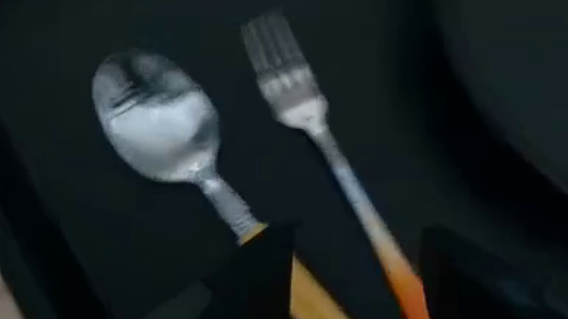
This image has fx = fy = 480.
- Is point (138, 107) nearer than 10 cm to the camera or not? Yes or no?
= no
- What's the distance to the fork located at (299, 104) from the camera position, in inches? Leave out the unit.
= 8.1
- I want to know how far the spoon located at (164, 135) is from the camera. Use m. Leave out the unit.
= 0.192
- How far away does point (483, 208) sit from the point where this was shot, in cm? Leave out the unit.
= 19.6
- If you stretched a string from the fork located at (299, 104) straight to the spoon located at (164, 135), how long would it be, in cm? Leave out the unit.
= 5.7
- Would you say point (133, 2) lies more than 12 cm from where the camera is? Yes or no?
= yes
